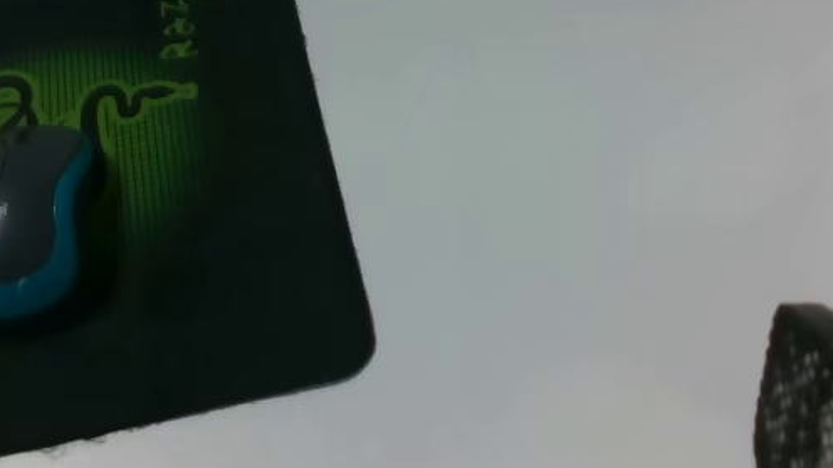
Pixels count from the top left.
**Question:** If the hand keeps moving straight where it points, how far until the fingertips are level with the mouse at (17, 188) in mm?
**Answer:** Approx. 266mm

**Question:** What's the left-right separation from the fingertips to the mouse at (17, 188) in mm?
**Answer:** Left: 127mm

